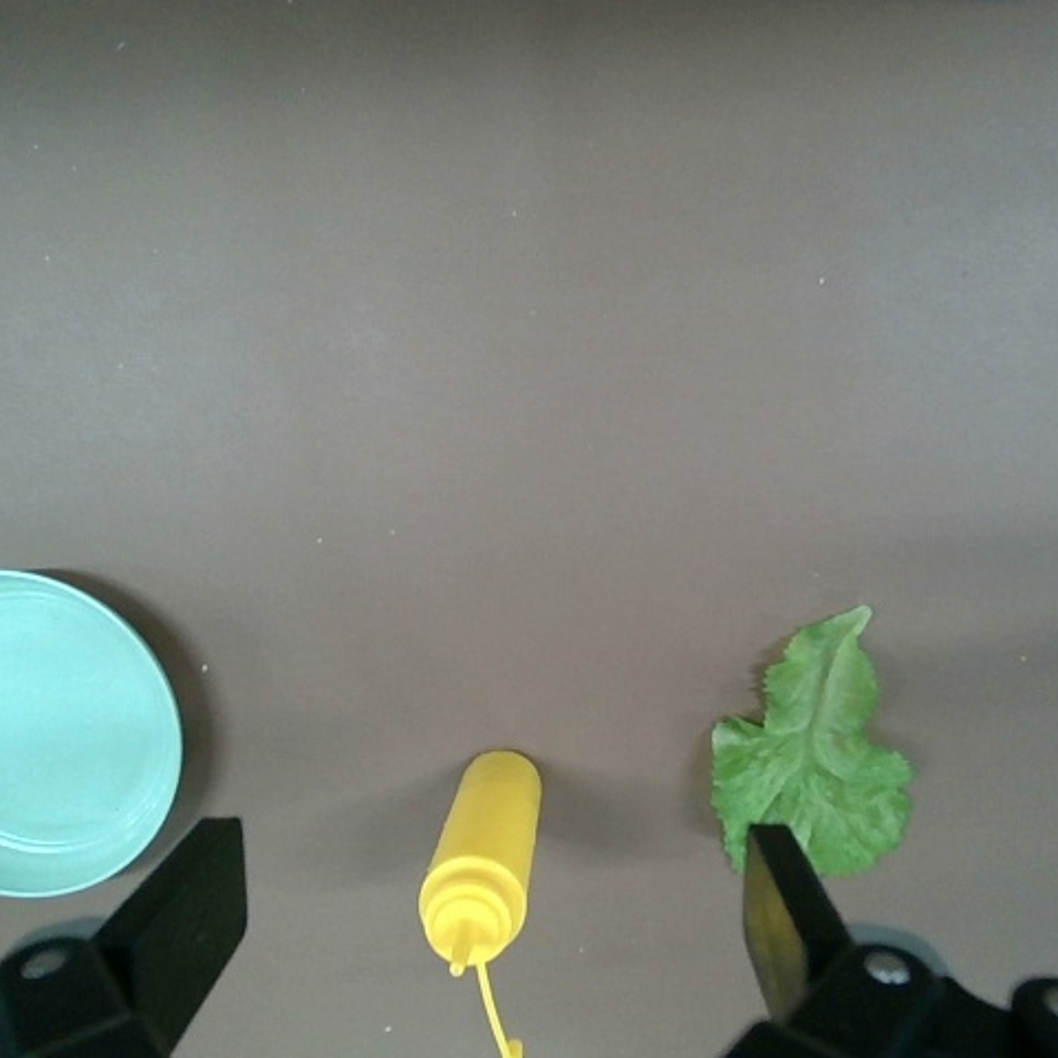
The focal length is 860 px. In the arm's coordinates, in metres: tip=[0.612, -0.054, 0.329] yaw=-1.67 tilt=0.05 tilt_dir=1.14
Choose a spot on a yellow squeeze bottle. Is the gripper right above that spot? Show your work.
Yellow squeeze bottle: at (477, 880)
Spot straight below the gripper: (561, 578)
Error right in the picture ≈ -0.033 m
Error up in the picture ≈ -0.110 m
Picture right, in the arm's axes = (cos(yaw), sin(yaw)) = (cos(-1.67), sin(-1.67)) = (-0.099, -0.995)
Picture up, in the arm's axes = (-sin(yaw), cos(yaw)) = (0.995, -0.099)
Move = error right × picture right + error up × picture up = -0.033 × (-0.099, -0.995) + (-0.110) × (0.995, -0.099) = (-0.106, 0.044) m
Goal = tip + move = (0.612, -0.054) + (-0.106, 0.044) = (0.506, -0.010) m
Length of the move = √((-0.106)² + 0.044²) = 0.115 m
Lined up (within 0.02 m)? 0.115 ≥ 0.02, so no
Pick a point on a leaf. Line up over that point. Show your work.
Leaf: at (805, 770)
Spot straight below the gripper: (561, 578)
Error right in the picture ≈ 0.139 m
Error up in the picture ≈ -0.111 m
Picture right, in the arm's axes = (cos(yaw), sin(yaw)) = (cos(-1.67), sin(-1.67)) = (-0.099, -0.995)
Picture up, in the arm's axes = (-sin(yaw), cos(yaw)) = (0.995, -0.099)
Move = error right × picture right + error up × picture up = 0.139 × (-0.099, -0.995) + (-0.111) × (0.995, -0.099) = (-0.124, -0.127) m
Goal = tip + move = (0.612, -0.054) + (-0.124, -0.127) = (0.488, -0.181) m
Length of the move = √((-0.124)² + (-0.127)²) = 0.177 m
Lined up already (within 0.02 m)? 0.177 ≥ 0.02, so no
